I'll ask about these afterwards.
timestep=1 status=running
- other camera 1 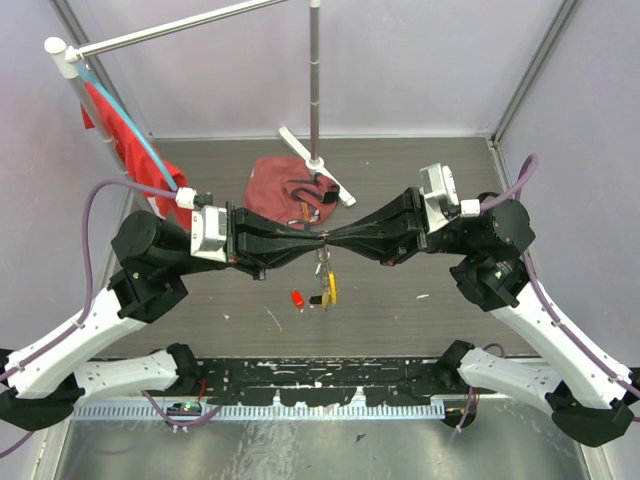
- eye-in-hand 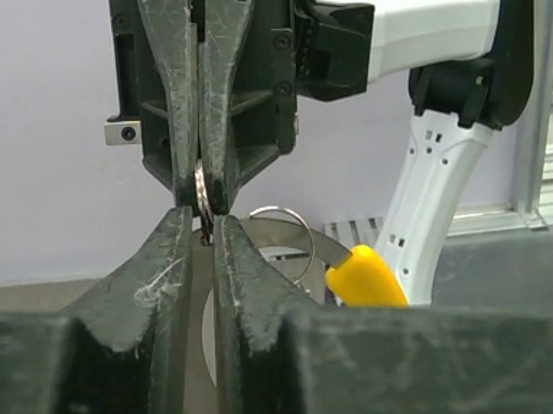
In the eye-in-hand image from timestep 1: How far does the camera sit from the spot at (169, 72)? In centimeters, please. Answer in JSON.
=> {"value_cm": 16.8}
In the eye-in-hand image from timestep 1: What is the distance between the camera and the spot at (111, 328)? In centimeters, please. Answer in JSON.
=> {"value_cm": 7.3}
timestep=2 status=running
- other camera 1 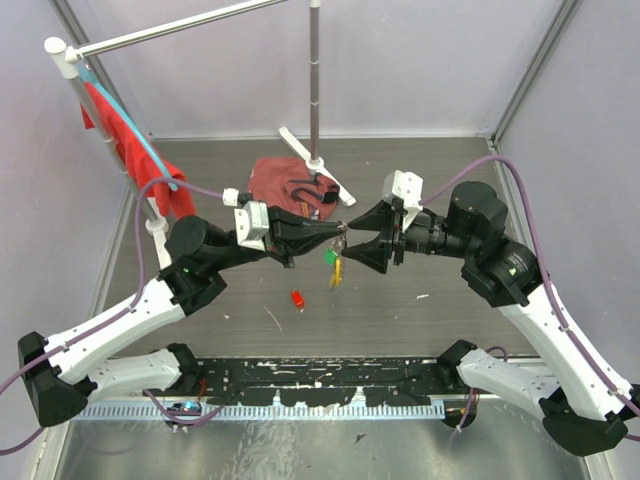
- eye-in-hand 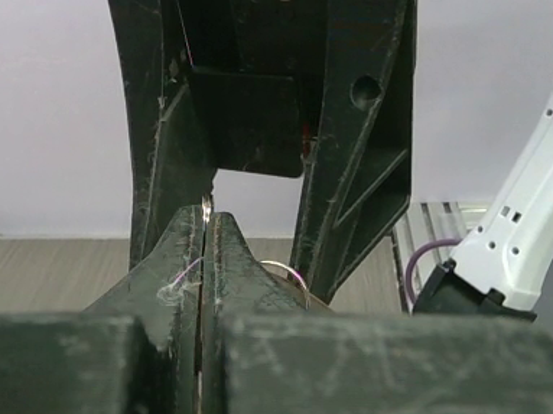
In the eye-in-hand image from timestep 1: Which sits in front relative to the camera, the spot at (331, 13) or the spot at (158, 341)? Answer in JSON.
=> {"value": "spot at (158, 341)"}
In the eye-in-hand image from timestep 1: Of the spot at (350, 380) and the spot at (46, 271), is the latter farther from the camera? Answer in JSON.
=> {"value": true}
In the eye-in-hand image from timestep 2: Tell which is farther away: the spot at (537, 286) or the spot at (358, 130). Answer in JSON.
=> {"value": "spot at (537, 286)"}
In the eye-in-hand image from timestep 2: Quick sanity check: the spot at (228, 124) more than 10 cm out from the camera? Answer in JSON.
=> {"value": true}
